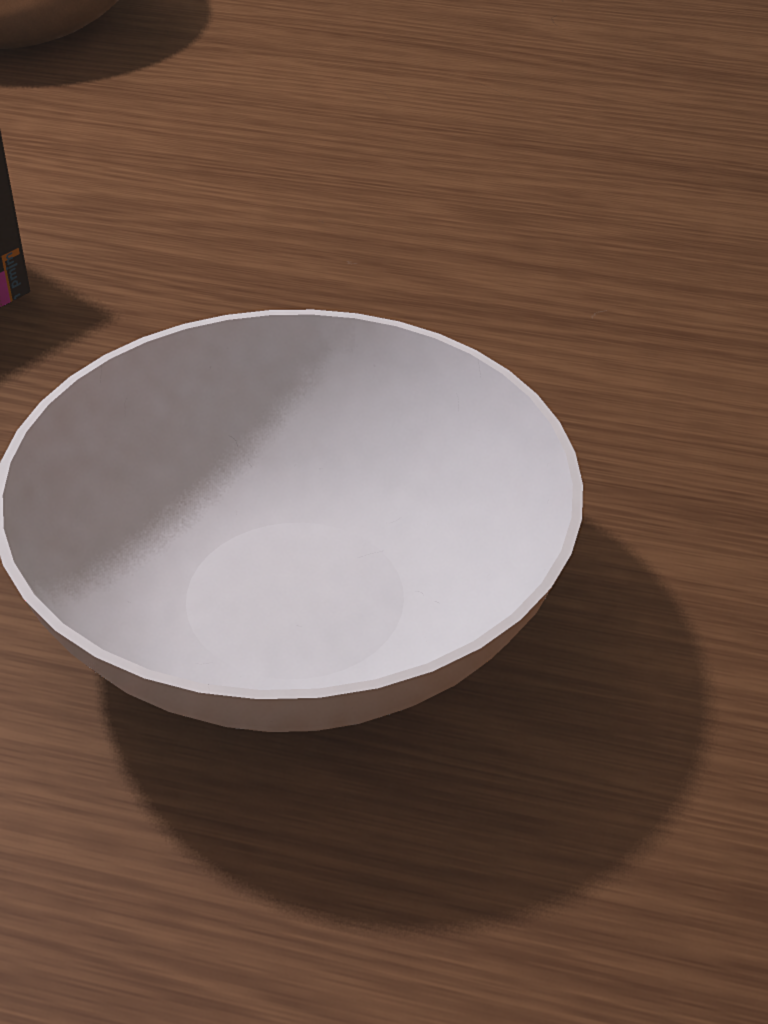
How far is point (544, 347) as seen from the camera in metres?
0.551

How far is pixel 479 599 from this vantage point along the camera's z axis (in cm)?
42.5

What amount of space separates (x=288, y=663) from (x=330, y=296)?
0.210 metres

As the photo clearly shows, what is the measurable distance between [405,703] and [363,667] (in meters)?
0.056

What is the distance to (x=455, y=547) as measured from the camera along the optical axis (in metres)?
0.447

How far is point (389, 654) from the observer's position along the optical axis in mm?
421

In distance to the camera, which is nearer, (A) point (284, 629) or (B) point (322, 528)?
(A) point (284, 629)

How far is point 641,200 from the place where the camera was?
64.1 cm

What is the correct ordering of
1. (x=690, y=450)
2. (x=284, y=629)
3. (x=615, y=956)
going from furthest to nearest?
(x=690, y=450) → (x=284, y=629) → (x=615, y=956)

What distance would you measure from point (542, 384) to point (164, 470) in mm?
158

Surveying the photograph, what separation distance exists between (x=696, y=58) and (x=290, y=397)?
0.411m

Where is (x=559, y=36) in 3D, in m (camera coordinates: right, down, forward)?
(0.100, -0.272, 0.778)

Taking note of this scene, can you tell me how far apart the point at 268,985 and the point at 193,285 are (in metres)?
0.325

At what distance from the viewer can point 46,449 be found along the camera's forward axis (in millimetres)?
426

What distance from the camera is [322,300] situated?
1.883 ft

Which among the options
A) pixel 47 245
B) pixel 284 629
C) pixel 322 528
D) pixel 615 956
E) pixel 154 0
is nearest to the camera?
pixel 615 956

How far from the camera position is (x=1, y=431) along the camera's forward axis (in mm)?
506

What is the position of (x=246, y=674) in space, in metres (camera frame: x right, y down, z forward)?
(-0.042, 0.050, 0.415)

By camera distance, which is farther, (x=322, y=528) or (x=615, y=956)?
(x=322, y=528)

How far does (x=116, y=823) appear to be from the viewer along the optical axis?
0.379 m

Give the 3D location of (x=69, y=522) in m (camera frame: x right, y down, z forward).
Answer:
(-0.099, 0.003, 0.428)

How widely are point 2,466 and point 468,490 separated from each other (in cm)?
15.0
